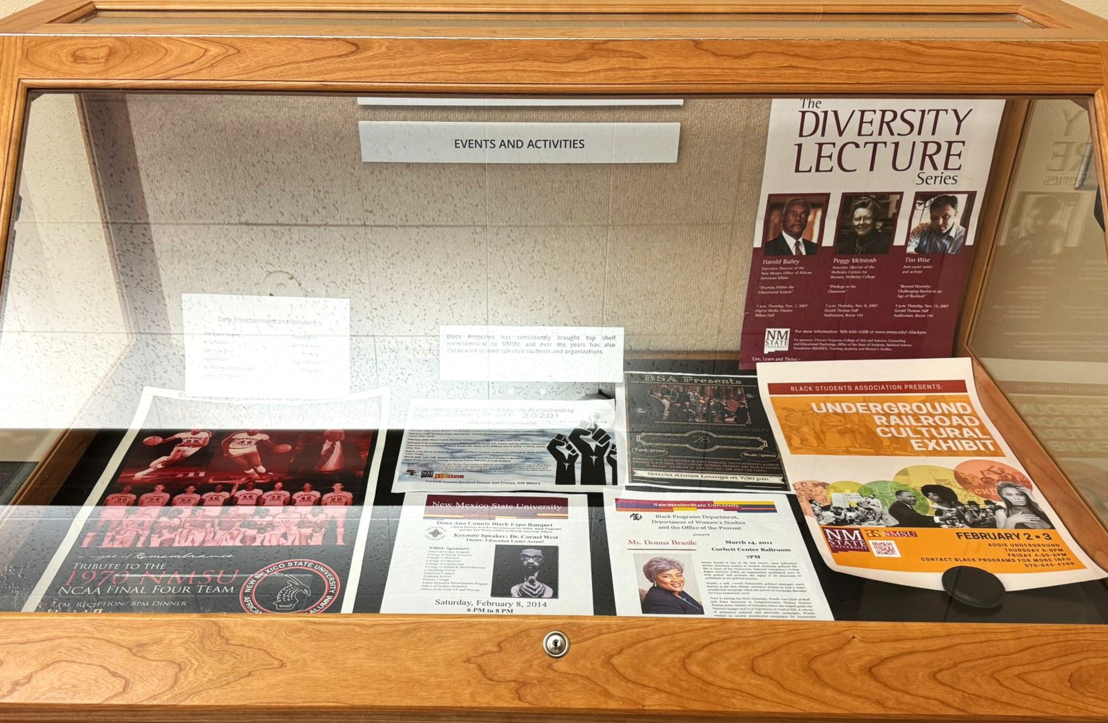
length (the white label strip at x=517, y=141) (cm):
38.4
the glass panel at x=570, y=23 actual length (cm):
99.9
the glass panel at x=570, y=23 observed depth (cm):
105.0
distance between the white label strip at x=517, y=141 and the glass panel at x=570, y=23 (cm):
18.8
